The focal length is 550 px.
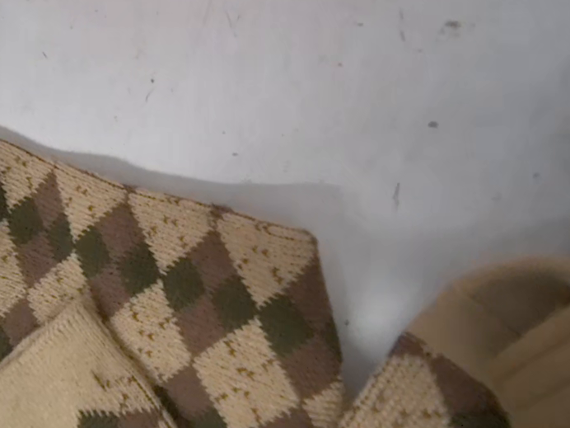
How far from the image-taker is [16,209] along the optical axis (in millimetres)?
166

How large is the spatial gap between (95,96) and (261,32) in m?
0.052

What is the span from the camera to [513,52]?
14.6cm

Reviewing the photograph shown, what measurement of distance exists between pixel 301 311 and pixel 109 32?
94 millimetres

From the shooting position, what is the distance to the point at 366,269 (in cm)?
15.4

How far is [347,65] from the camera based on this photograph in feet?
0.497

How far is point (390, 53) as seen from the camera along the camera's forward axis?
5.90 inches

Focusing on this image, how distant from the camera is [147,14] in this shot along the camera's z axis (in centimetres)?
15.9

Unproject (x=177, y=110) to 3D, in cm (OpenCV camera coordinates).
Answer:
(-3.2, -2.8, 15.9)

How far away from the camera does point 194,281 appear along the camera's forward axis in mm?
156

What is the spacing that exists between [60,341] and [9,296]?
0.086 feet

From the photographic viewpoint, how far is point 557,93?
0.145 metres

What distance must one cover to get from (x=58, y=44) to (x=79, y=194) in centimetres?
4.4

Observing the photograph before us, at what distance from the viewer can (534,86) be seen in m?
0.146

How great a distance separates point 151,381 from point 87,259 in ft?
0.133

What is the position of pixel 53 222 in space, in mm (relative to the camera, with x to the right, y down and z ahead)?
(-74, 2, 165)

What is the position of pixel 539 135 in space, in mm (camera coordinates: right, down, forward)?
(56, -16, 146)
